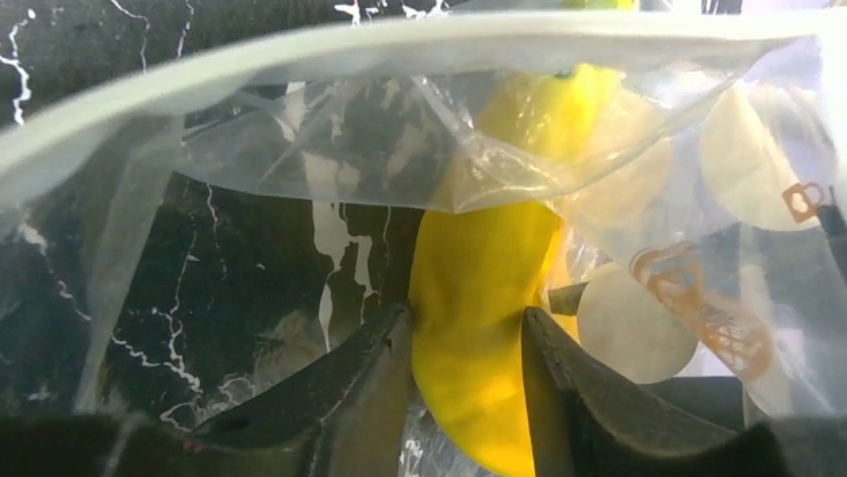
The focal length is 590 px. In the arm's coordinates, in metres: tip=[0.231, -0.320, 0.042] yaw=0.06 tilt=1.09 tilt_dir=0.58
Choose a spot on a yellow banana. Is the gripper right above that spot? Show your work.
Yellow banana: pixel (485, 249)
Spot straight below the gripper: (463, 317)
Offset right in the picture: about 0.001 m
Offset up in the picture: about 0.020 m
Picture right, in the arm's axes = (cos(yaw), sin(yaw)) = (cos(0.06), sin(0.06)) = (0.998, 0.060)
Picture up, in the arm's axes = (-sin(yaw), cos(yaw)) = (-0.060, 0.998)
Move = offset right * picture right + offset up * picture up = 0.001 * (0.998, 0.060) + 0.020 * (-0.060, 0.998) = (0.000, 0.020) m
Goal = tip + move = (0.231, -0.320) + (0.000, 0.020) = (0.231, -0.300) m
Distance to move = sqrt(0.000^2 + 0.020^2) = 0.02000 m
Lined up (within 0.02 m)? 0.02000 >= 0.02, so no
